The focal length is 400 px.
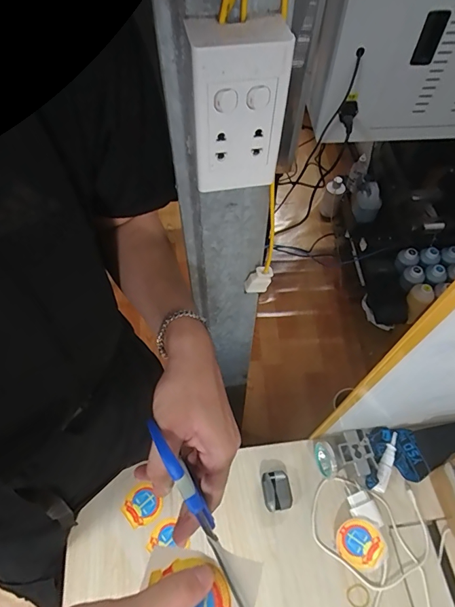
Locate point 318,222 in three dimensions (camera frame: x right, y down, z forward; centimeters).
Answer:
(45.9, -40.7, 199.4)

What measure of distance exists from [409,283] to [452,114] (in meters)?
0.76

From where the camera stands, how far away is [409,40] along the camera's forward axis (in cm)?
88.6

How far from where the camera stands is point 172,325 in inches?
15.13

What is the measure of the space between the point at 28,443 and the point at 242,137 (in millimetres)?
381

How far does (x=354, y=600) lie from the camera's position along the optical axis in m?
0.60

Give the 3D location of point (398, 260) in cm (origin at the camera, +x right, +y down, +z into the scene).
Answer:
(72.1, -18.2, 167.8)

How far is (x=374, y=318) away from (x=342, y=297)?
0.17 meters

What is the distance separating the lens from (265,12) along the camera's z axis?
0.913 ft

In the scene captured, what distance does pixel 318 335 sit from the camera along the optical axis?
1704mm

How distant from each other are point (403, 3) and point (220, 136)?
88.5 centimetres

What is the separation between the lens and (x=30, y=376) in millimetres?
368

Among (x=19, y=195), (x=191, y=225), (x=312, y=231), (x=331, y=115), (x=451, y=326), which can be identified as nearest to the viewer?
(x=19, y=195)

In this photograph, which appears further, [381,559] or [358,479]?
[358,479]

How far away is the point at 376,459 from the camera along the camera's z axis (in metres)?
0.69

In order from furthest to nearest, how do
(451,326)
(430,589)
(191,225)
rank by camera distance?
1. (451,326)
2. (430,589)
3. (191,225)

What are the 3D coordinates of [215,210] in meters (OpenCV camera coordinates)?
(-0.013, -0.102, 0.435)

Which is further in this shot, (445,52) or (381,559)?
(445,52)

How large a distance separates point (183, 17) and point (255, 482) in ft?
2.16

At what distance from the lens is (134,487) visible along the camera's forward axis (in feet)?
2.24

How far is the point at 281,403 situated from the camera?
1.55m

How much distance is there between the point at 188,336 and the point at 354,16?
3.475 feet

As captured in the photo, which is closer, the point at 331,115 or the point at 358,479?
the point at 358,479
